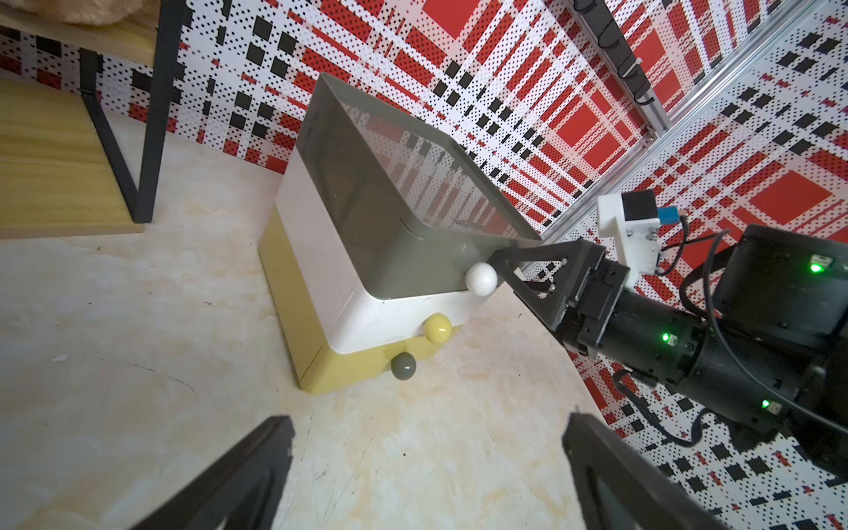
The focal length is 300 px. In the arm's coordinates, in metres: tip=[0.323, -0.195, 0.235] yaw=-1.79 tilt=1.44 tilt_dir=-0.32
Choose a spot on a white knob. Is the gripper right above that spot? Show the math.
White knob: pixel (481, 278)
Going straight down, the gripper lands: below the image
Gap right in the image ≈ 0.077 m
Gap up in the image ≈ 0.154 m
Image right, in the arm's axes = (cos(yaw), sin(yaw)) = (cos(-1.79), sin(-1.79)) = (-0.217, -0.976)
Image up, in the arm's axes = (-sin(yaw), cos(yaw)) = (0.976, -0.217)
Move = gap right · image right + gap up · image up = 0.077 · (-0.217, -0.976) + 0.154 · (0.976, -0.217) = (0.134, -0.109) m
Goal = tip + move = (0.323, -0.195) + (0.134, -0.109) = (0.457, -0.304) m
Length of the move = √(0.134² + (-0.109)²) = 0.173 m
Lined up (within 0.02 m)? 0.173 ≥ 0.02, so no
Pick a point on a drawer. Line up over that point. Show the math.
Drawer: pixel (349, 220)
Going straight down, the gripper lands: below the image
Gap right in the image ≈ -0.040 m
Gap up in the image ≈ 0.163 m
Image right, in the arm's axes = (cos(yaw), sin(yaw)) = (cos(-1.79), sin(-1.79)) = (-0.217, -0.976)
Image up, in the arm's axes = (-sin(yaw), cos(yaw)) = (0.976, -0.217)
Move = gap right · image right + gap up · image up = -0.040 · (-0.217, -0.976) + 0.163 · (0.976, -0.217) = (0.168, 0.004) m
Goal = tip + move = (0.323, -0.195) + (0.168, 0.004) = (0.491, -0.191) m
Length of the move = √(0.168² + 0.004²) = 0.168 m
Lined up before moving (within 0.02 m)? 0.168 ≥ 0.02, so no
